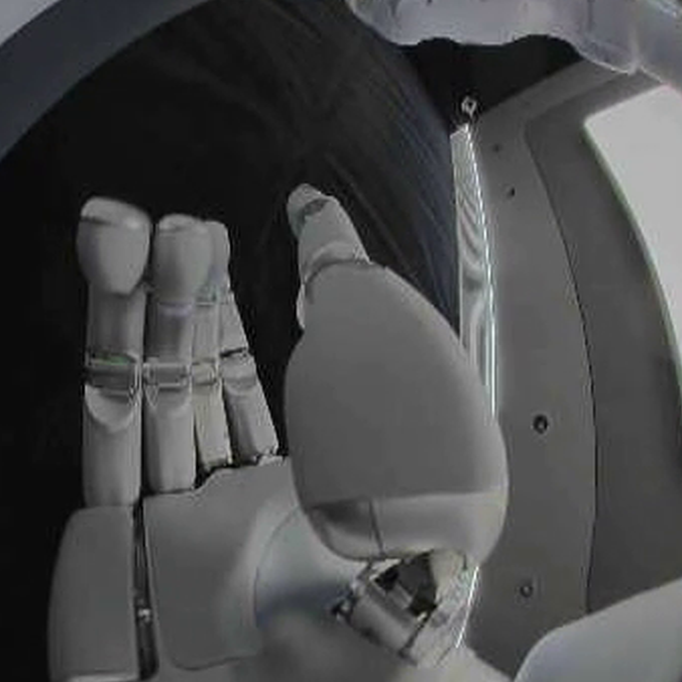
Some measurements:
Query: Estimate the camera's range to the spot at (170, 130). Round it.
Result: 48 centimetres
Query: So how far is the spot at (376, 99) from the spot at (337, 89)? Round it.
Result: 38 centimetres
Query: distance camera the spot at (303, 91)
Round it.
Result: 87 centimetres
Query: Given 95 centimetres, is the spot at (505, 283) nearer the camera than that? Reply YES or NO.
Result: NO
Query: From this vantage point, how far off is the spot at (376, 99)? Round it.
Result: 131 centimetres
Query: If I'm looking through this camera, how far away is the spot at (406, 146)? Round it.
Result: 150 centimetres
